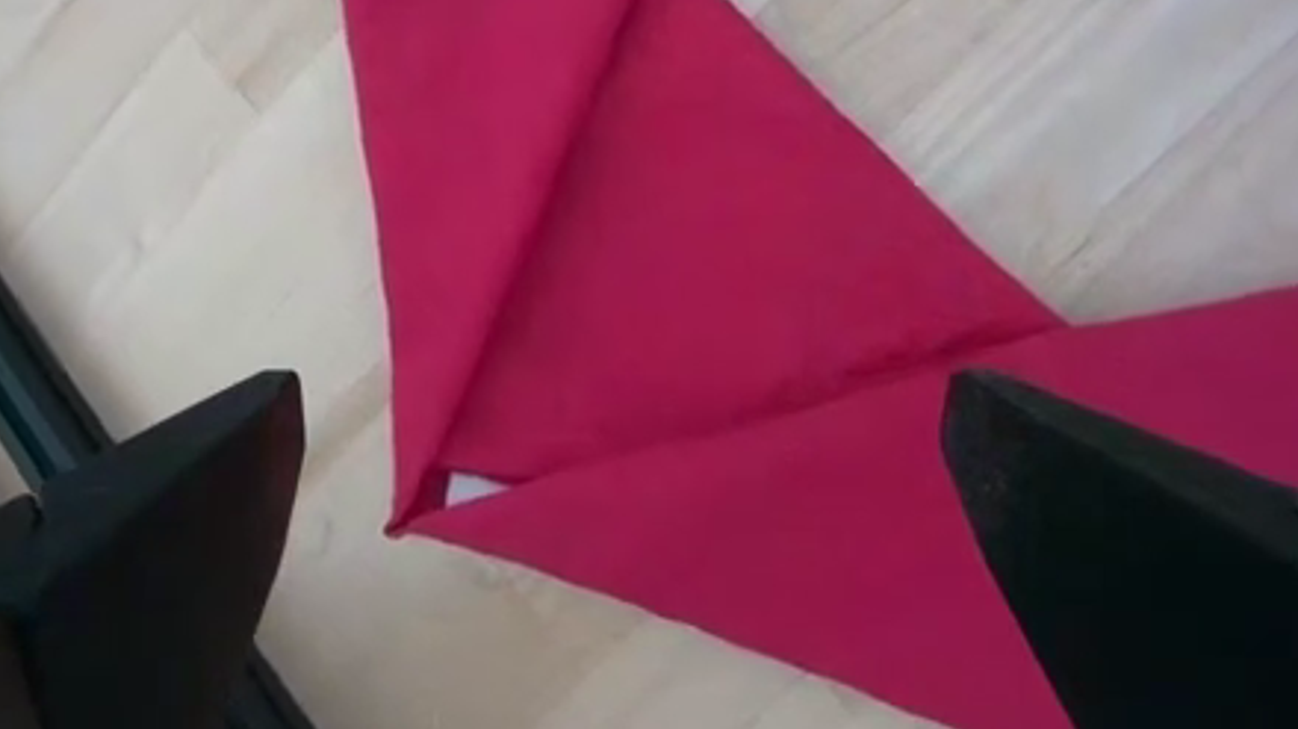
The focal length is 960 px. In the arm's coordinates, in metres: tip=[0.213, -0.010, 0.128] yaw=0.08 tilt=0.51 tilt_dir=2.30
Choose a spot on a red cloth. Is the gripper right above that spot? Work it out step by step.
Red cloth: at (691, 293)
Spot straight below the gripper: (763, 357)
Gap right in the picture ≈ -0.018 m
Gap up in the picture ≈ 0.016 m
Picture right, in the arm's axes = (cos(yaw), sin(yaw)) = (cos(0.08), sin(0.08)) = (0.997, 0.080)
Picture up, in the arm's axes = (-sin(yaw), cos(yaw)) = (-0.080, 0.997)
Move = gap right × picture right + gap up × picture up = -0.018 × (0.997, 0.080) + 0.016 × (-0.080, 0.997) = (-0.019, 0.015) m
New position = tip + move = (0.213, -0.010) + (-0.019, 0.015) = (0.194, 0.005) m
Length of the move = √((-0.019)² + 0.015²) = 0.024 m
Lined up (within 0.02 m)? 0.024 ≥ 0.02, so no
